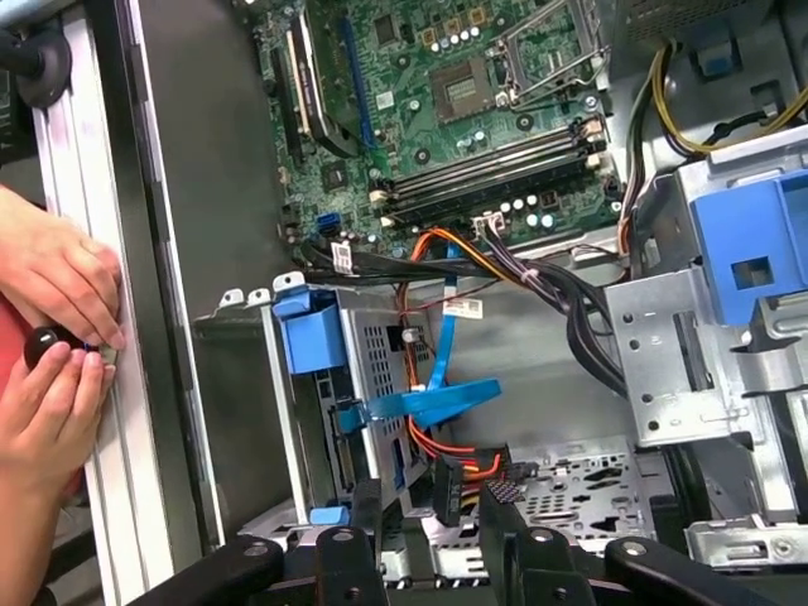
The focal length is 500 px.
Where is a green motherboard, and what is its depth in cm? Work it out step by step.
Position in the image: (419, 135)
Edges: (273, 134), (599, 100)
Apparent size = √((599 − 273)² + (134 − 100)²) = 328 px
Physical size ≈ 25.1 cm
Distance = focal length × physical size ÷ apparent size = 500 × 25.1 ÷ 328 = 38.3 cm
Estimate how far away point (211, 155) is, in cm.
31.9
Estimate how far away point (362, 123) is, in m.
0.37
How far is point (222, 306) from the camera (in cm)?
25.4
